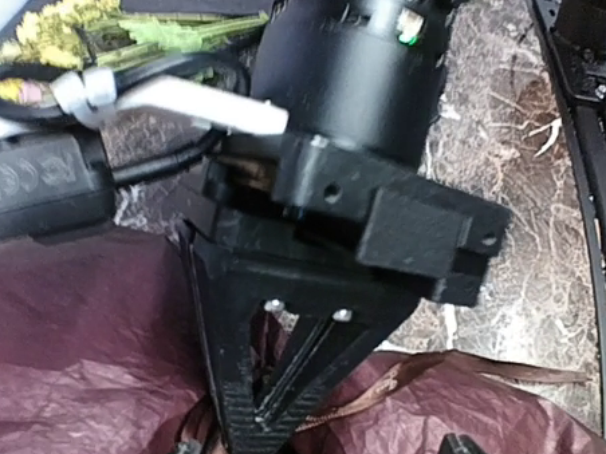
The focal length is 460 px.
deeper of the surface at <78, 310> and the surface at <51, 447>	the surface at <78, 310>
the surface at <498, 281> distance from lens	0.269 m
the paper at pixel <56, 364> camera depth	0.133 m
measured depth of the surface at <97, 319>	0.151 m
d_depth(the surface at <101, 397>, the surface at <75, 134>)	0.038 m
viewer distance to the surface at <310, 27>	0.114 m
